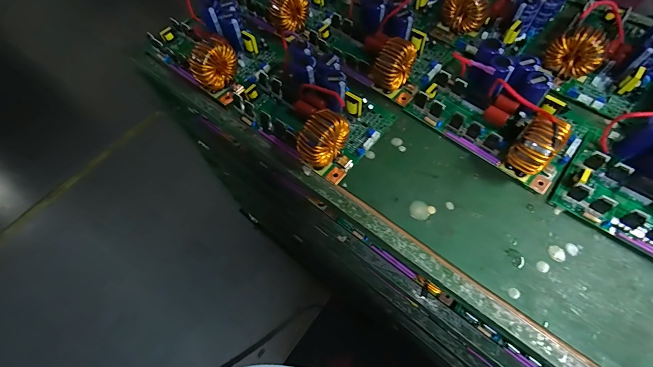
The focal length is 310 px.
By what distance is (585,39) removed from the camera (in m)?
0.383

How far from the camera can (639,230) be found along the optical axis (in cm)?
32.3

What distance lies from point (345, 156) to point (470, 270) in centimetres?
19.3

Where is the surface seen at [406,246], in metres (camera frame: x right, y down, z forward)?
(0.086, 0.068, 0.331)

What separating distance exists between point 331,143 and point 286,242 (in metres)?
0.908

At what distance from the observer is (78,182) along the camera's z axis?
1.286m

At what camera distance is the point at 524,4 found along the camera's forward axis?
429mm

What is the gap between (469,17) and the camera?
0.454 m

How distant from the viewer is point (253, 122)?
16.44 inches

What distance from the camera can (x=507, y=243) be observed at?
0.338m

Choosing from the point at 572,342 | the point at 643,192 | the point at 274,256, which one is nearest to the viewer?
the point at 572,342

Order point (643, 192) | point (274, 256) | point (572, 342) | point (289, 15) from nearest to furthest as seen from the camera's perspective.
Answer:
point (572, 342), point (643, 192), point (289, 15), point (274, 256)

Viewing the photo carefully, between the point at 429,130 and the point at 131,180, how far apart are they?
1.351 meters

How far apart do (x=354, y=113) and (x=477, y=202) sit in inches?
7.44

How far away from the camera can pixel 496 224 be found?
0.349 metres

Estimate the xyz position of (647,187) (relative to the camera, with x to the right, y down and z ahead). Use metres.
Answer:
(0.351, 0.004, 0.334)

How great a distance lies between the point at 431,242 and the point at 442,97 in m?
0.212

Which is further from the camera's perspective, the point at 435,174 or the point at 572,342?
the point at 435,174

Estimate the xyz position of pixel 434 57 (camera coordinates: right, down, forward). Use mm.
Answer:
(166, -193, 469)

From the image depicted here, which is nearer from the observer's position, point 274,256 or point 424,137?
point 424,137

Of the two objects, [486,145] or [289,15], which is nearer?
[486,145]

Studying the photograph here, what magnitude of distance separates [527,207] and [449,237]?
0.334 feet

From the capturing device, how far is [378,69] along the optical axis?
410mm
